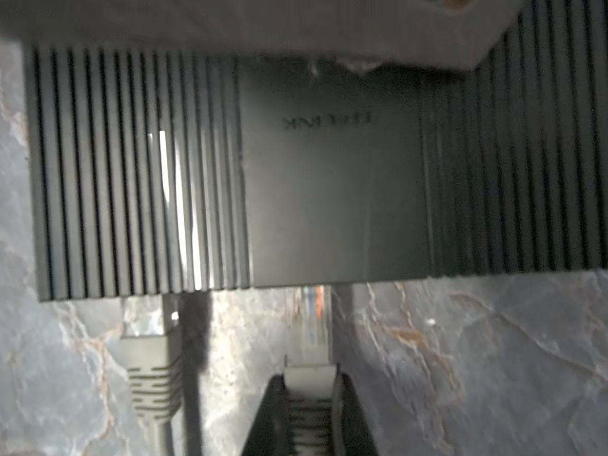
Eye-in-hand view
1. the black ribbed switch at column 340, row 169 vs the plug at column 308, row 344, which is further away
the plug
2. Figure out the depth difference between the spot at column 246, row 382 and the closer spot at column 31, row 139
28 millimetres
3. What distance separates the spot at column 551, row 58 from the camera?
70 millimetres
